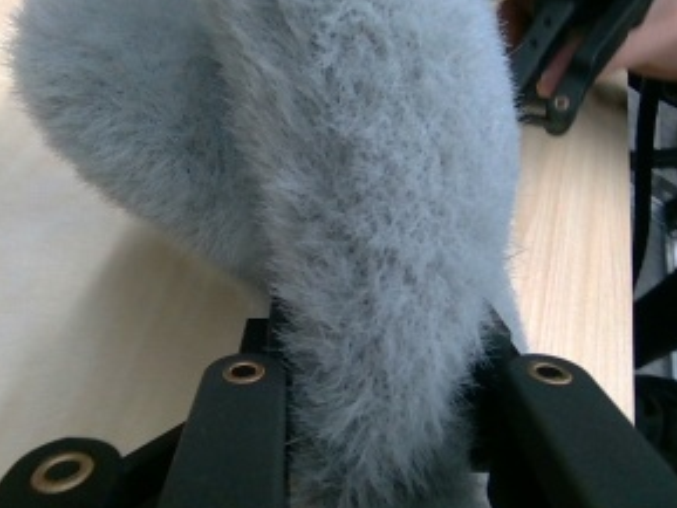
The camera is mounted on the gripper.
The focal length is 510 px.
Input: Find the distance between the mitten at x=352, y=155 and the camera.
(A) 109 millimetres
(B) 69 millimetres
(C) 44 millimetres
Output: B
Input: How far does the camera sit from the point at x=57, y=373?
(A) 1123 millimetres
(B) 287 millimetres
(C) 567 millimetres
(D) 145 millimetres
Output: D
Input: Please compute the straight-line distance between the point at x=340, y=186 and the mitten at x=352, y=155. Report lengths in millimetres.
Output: 4 millimetres
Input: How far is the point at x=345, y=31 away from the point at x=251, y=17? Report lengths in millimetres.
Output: 14 millimetres
